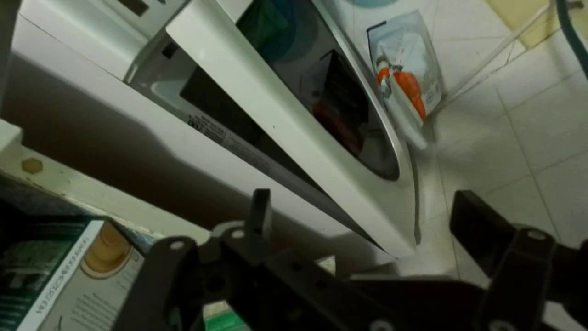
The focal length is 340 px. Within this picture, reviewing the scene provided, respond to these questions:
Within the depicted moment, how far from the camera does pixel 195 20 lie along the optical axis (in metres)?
0.228

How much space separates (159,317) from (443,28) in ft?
1.736

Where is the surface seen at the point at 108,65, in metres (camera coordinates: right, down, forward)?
(-0.147, -0.079, 0.264)

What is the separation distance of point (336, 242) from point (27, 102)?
0.339 meters

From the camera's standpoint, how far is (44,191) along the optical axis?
0.776ft

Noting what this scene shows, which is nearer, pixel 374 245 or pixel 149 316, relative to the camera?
pixel 149 316

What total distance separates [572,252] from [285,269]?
0.326 feet

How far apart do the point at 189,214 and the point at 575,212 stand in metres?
0.433

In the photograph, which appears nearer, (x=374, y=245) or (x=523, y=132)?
(x=374, y=245)

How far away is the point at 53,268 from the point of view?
0.733 feet

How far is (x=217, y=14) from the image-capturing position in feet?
0.783

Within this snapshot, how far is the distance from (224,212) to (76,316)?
18.6 centimetres

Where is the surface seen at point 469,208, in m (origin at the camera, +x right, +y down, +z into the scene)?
(0.074, 0.018, 0.144)

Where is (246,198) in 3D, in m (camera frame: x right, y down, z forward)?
(-0.053, 0.034, 0.363)

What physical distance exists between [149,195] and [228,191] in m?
0.098

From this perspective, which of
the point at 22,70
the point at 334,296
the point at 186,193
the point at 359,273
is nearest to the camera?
the point at 334,296

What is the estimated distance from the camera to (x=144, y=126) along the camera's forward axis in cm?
30.5

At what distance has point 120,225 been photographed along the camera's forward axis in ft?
0.839

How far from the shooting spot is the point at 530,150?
448 mm

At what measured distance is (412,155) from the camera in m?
0.606

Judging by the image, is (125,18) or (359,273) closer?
(125,18)

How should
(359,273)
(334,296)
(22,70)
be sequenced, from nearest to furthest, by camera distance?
(334,296), (22,70), (359,273)

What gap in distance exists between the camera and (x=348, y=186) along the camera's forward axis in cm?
33.1
